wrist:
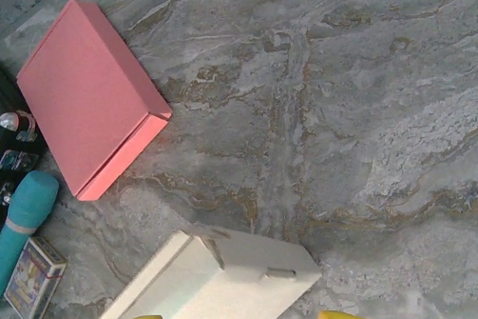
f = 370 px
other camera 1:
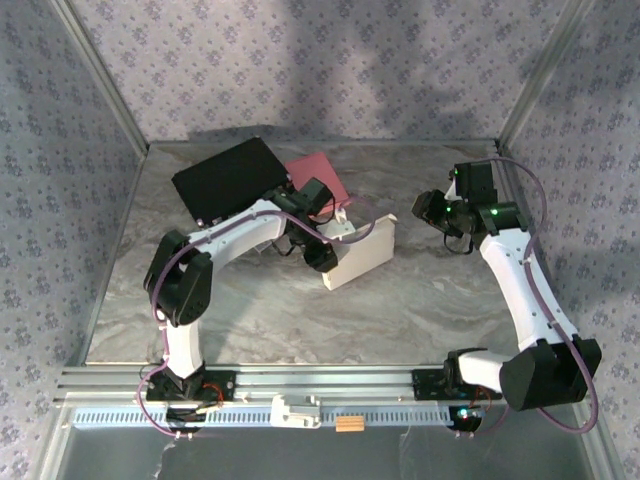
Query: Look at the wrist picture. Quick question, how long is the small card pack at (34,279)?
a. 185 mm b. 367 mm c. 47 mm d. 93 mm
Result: d
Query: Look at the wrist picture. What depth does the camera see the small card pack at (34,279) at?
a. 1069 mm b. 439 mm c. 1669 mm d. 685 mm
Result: b
